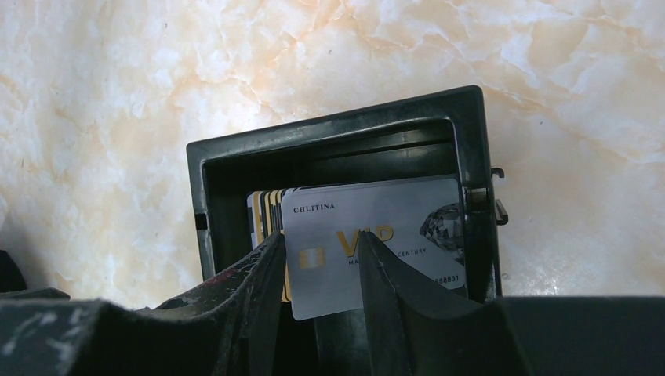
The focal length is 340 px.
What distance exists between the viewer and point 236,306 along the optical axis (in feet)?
0.231

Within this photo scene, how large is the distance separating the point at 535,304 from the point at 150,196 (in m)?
0.289

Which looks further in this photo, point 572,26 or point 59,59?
point 59,59

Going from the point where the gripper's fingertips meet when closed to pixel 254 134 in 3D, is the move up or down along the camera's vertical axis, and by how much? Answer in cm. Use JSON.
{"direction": "up", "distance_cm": 4.2}

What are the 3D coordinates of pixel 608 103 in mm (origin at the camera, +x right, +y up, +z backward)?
(124, 39, -151)

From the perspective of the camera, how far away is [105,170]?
0.950 feet

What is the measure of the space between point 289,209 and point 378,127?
0.053 meters

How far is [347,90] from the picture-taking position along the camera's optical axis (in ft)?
0.651

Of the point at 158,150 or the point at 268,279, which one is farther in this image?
the point at 158,150

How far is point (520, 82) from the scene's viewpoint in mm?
164

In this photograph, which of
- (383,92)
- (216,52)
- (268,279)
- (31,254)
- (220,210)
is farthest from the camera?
(31,254)

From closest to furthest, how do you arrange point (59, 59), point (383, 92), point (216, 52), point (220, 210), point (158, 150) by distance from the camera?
point (220, 210)
point (383, 92)
point (216, 52)
point (158, 150)
point (59, 59)

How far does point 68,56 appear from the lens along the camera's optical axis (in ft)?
0.974

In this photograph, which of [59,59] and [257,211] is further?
[59,59]

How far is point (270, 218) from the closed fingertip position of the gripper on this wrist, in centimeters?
2.5

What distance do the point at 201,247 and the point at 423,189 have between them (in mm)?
101

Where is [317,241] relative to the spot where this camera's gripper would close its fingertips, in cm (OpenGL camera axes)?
(-0.3, -0.1, 0.5)

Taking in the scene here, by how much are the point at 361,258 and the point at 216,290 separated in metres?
0.065

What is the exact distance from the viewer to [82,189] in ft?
0.997

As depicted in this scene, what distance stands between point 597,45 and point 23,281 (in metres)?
0.511

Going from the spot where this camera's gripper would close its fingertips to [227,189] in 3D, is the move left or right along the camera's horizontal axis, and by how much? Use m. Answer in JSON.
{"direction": "left", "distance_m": 0.043}

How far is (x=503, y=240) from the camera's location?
172mm

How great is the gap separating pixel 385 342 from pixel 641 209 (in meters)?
0.144

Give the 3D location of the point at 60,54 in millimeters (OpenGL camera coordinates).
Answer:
(-245, 122, -301)

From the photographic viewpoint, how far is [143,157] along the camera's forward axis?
0.270 meters

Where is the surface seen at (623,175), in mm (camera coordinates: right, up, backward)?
(131, 7, -151)

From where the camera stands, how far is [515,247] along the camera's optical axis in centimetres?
17.0
